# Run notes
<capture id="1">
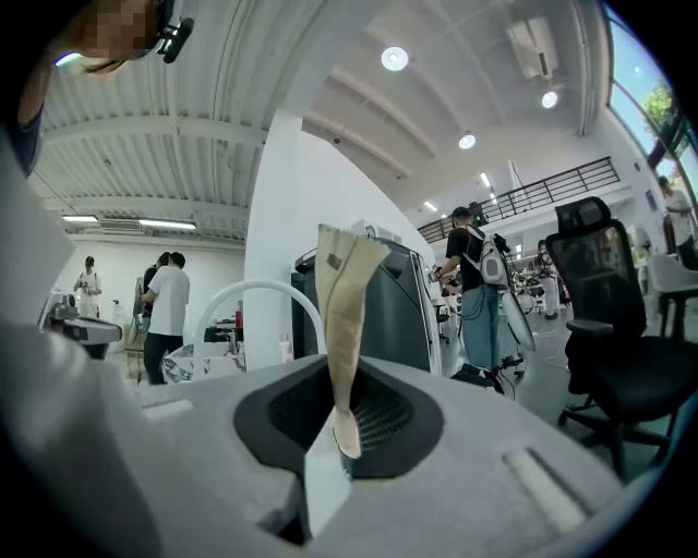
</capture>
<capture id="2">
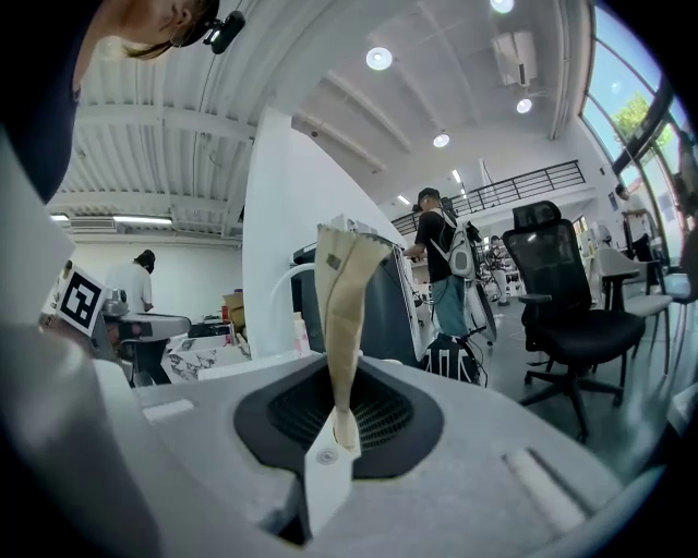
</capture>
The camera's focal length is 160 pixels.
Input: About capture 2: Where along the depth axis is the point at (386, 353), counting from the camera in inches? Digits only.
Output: 26.5
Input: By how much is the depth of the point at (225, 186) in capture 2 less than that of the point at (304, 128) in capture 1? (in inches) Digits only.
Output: 65.4
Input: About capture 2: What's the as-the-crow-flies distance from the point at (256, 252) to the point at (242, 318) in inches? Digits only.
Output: 53.0
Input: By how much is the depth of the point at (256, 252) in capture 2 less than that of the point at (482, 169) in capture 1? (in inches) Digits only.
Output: 119.0
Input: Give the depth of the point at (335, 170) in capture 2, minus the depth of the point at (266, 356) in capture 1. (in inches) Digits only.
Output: 78.4
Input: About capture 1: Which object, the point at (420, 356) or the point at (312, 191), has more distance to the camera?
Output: point at (312, 191)
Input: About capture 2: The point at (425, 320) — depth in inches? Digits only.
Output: 109.9
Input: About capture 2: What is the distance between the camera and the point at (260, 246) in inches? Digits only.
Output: 33.2
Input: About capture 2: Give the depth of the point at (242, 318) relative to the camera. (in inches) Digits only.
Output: 68.7
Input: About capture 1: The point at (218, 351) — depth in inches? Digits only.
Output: 37.2
